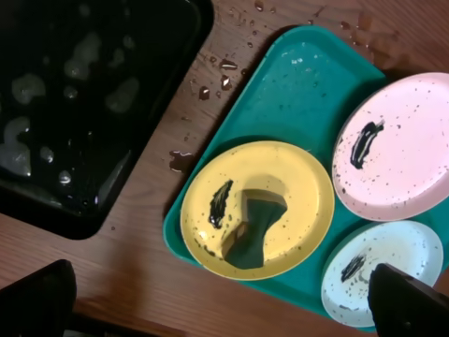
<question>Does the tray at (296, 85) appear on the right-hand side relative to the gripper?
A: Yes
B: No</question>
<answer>A</answer>
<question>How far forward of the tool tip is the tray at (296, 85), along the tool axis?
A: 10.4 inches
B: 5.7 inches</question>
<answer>A</answer>
